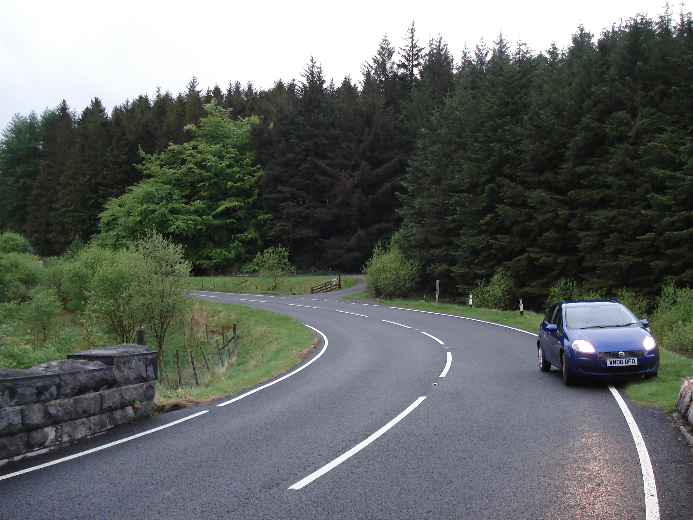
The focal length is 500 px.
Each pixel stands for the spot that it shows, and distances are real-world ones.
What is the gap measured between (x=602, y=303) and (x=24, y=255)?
59.0 meters

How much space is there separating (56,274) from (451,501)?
47.9 meters

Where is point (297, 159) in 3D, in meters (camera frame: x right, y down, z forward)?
(-6.21, -12.66, 62.91)

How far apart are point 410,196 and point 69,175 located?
187ft

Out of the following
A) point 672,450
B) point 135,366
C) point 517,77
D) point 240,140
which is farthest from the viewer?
point 240,140

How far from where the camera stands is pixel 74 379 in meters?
6.59

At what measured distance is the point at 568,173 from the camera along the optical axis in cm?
3253

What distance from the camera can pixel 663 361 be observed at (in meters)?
11.0

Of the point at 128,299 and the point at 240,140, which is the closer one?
the point at 128,299

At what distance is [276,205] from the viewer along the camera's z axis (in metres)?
63.8

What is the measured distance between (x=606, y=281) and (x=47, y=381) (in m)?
29.5

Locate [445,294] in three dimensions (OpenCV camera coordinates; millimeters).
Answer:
(8595, 2950, 43250)

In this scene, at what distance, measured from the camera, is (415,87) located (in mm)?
62156

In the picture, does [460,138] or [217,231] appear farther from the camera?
[217,231]

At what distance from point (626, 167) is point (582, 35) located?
16102 millimetres

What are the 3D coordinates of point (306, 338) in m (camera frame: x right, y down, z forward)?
(-1.68, 3.25, 20.77)

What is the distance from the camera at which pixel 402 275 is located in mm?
40062

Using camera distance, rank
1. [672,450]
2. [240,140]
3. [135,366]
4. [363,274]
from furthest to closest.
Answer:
[240,140] → [363,274] → [135,366] → [672,450]

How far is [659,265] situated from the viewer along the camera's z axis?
1044 inches

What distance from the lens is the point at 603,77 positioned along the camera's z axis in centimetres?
3234

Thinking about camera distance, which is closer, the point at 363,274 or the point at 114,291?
the point at 114,291

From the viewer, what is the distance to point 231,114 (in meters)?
76.4

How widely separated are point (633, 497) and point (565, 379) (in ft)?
17.8
